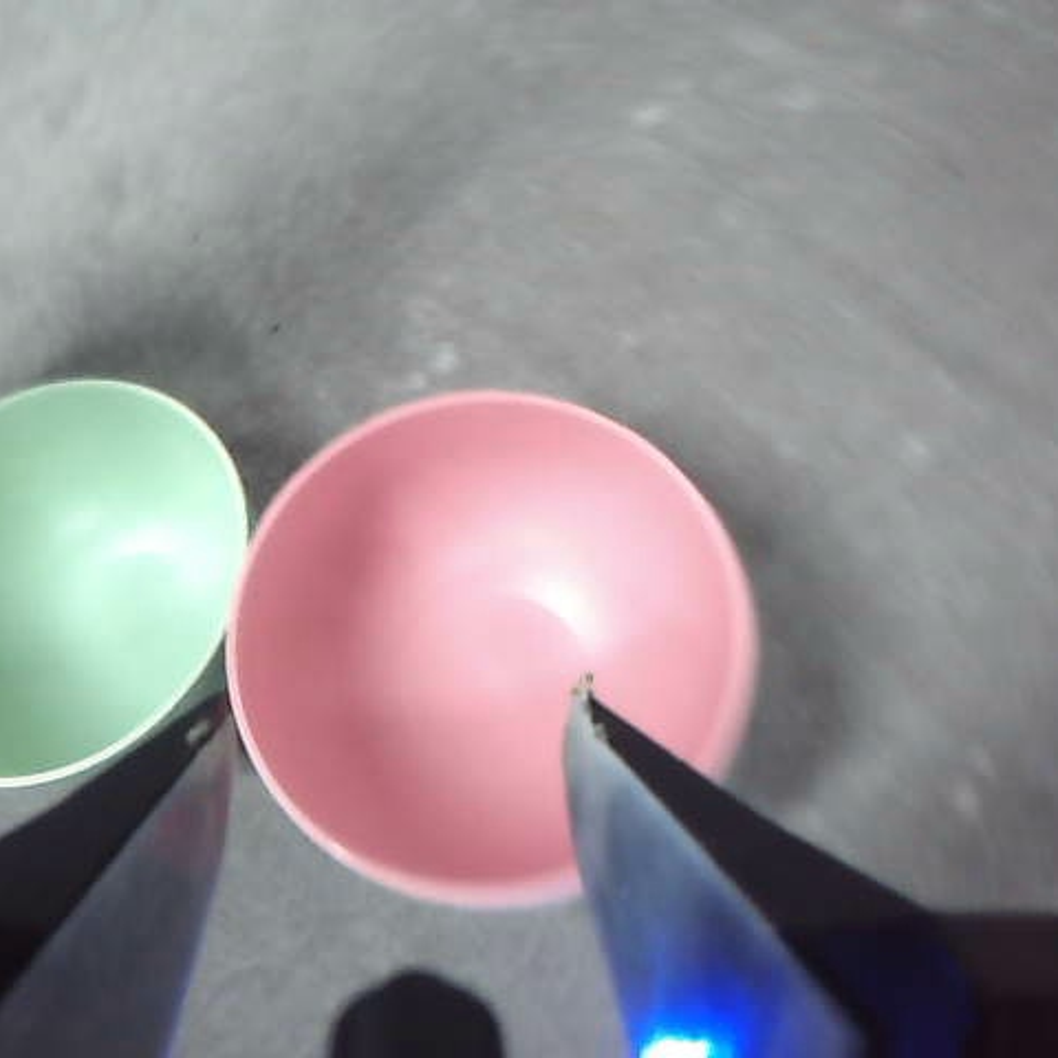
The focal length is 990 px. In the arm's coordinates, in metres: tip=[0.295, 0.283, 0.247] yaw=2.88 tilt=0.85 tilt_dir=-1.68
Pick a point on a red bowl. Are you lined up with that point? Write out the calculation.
Red bowl: at (488, 631)
Going straight down, the gripper lands at: (487, 873)
Offset right in the image ≈ -0.002 m
Offset up in the image ≈ 0.092 m
Image right, in the arm's axes = (cos(yaw), sin(yaw)) = (cos(2.88), sin(2.88)) = (-0.966, 0.259)
Image up, in the arm's axes = (-sin(yaw), cos(yaw)) = (-0.259, -0.966)
Move = offset right × image right + offset up × image up = -0.002 × (-0.966, 0.259) + 0.092 × (-0.259, -0.966) = (-0.022, -0.089) m
Target = tip + move = (0.295, 0.283) + (-0.022, -0.089) = (0.273, 0.194) m
Distance to move = √((-0.022)² + (-0.089)²) = 0.092 m
Lined up (within 0.02 m)? 0.092 ≥ 0.02, so no
